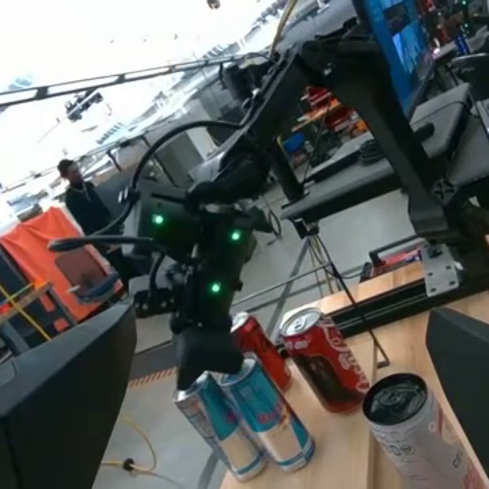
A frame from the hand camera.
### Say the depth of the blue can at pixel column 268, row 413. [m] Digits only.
0.483

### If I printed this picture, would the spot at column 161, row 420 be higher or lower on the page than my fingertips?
lower

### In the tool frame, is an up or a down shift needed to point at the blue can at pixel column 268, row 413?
down

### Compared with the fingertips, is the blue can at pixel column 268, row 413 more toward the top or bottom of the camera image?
bottom

